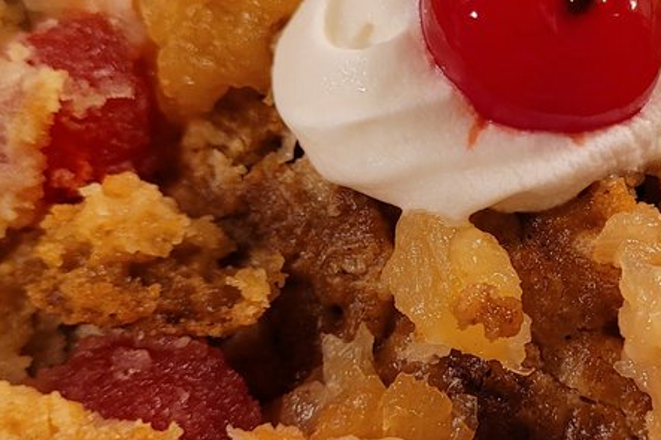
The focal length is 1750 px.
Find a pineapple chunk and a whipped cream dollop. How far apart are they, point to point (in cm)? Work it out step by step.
Pineapple chunk: pixel (457, 288), depth ≈ 15.8 cm
Whipped cream dollop: pixel (417, 105), depth ≈ 16.2 cm
Offset in the image plane ≈ 1.7 cm
Depth offset = 16.2 − 15.8 = 0.4 cm
Straight-line distance = √(offset in the image plane² + depth offset²) = √(1.7² + 0.4²) = 1.7 cm
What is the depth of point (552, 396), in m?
0.17
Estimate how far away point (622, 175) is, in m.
0.17
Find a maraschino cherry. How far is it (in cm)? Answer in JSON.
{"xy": [576, 2], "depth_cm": 15.4}
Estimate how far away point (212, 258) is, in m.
0.17
